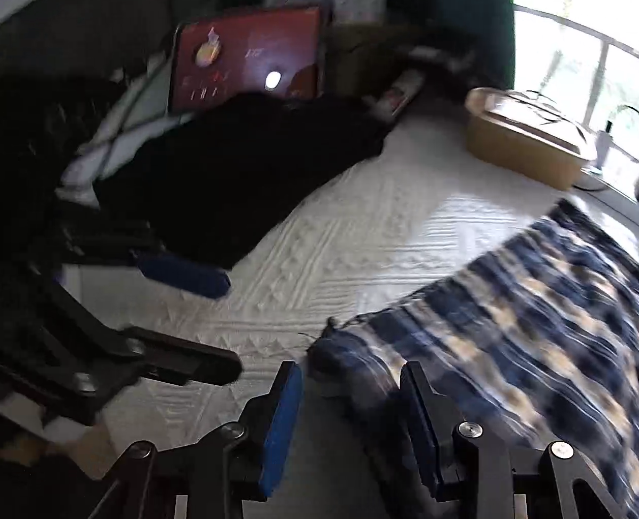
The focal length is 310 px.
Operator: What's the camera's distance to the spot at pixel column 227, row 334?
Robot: 7.2 inches
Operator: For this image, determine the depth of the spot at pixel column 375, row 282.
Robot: 8.0 inches
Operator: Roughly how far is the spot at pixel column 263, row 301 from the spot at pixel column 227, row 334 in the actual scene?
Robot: 1.3 inches
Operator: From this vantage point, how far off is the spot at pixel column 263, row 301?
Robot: 7.9 inches
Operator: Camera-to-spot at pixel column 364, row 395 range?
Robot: 4.8 inches
